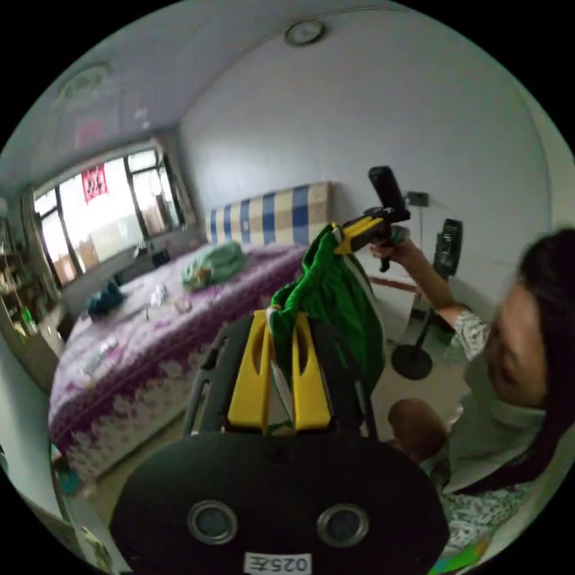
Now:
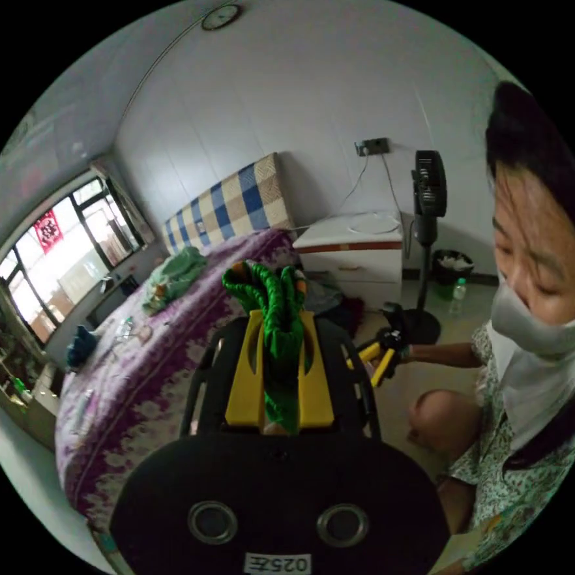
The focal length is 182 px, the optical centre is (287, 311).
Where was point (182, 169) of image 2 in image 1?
[241, 168]
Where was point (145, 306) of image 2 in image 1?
[185, 282]
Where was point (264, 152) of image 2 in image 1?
[320, 177]
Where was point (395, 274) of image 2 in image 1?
[405, 311]
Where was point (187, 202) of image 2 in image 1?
[238, 200]
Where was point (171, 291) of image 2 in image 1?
[213, 275]
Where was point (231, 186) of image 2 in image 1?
[284, 198]
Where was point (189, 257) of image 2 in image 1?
[233, 250]
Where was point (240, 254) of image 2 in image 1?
[280, 261]
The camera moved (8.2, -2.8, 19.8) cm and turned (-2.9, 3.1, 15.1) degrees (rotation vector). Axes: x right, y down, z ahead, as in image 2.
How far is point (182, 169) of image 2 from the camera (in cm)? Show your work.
Match in image 1: (241, 168)
Lens distortion: too large to triangulate
Estimated depth ≈ 157.7 cm
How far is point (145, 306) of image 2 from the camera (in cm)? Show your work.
Match in image 1: (185, 282)
Lens distortion: too large to triangulate
Estimated depth ≈ 104.7 cm
